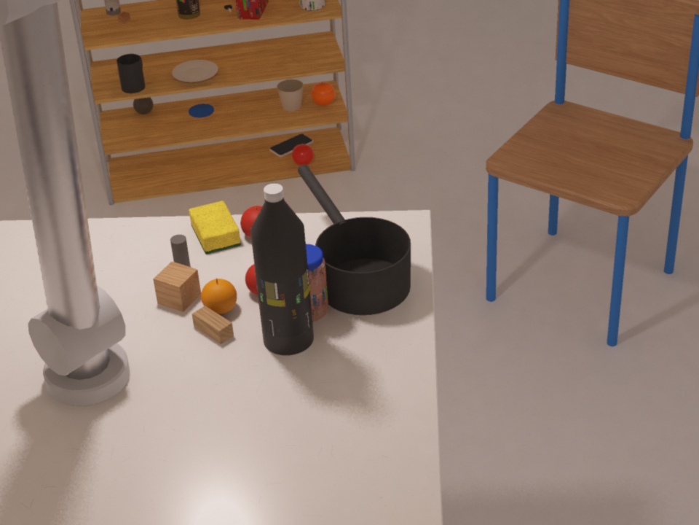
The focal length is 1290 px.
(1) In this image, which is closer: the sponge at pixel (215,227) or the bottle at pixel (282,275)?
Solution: the bottle
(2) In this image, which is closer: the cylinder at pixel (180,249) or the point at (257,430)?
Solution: the point at (257,430)
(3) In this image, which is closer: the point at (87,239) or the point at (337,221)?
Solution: the point at (87,239)
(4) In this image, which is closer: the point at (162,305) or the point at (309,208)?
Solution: the point at (162,305)
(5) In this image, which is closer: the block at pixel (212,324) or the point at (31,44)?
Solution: the point at (31,44)
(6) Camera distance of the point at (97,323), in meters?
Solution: ~2.08m
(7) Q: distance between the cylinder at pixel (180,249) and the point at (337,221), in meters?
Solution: ~0.29m
